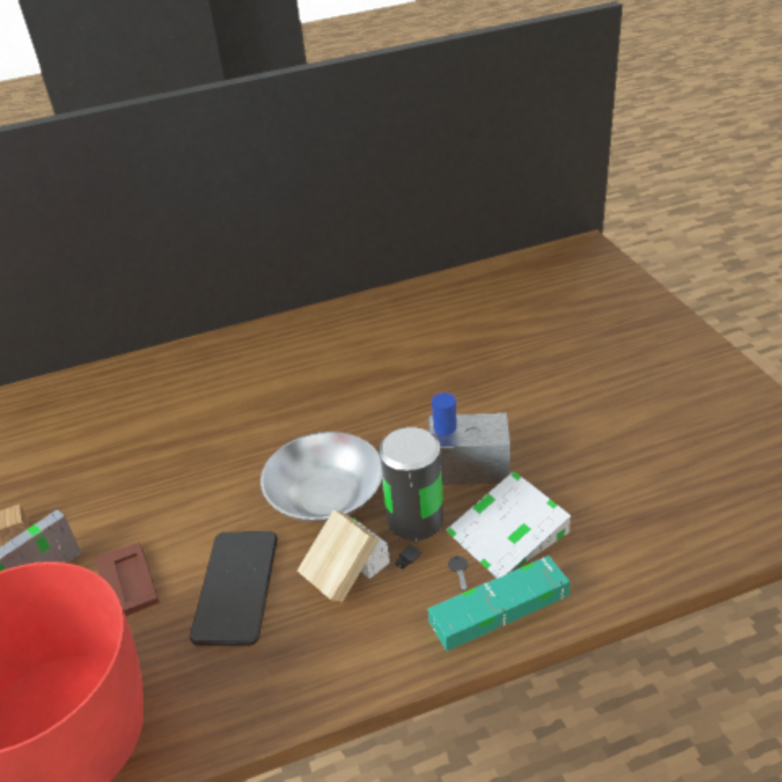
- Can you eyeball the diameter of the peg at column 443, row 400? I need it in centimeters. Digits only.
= 2.8
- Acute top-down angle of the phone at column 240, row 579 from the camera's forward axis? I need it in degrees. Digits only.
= 6
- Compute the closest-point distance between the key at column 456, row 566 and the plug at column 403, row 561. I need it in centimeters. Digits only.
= 3.3
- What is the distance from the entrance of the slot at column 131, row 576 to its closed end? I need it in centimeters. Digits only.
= 0.5
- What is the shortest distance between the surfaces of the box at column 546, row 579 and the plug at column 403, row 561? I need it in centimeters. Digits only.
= 7.4
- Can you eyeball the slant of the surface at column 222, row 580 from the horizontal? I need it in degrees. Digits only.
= 0
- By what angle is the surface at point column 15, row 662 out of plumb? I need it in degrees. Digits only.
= 12
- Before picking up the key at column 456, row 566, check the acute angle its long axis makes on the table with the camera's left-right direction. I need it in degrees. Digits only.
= 88
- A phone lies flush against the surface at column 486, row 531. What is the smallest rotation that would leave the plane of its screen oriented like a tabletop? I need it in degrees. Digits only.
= 15
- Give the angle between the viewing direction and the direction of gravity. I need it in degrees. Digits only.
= 51
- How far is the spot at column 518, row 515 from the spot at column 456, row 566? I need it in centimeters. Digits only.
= 9.4
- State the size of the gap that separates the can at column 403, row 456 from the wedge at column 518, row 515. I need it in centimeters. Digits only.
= 0.6
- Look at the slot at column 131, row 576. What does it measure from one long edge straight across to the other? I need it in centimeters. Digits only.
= 2.7
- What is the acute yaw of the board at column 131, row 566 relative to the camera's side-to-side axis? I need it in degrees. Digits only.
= 65
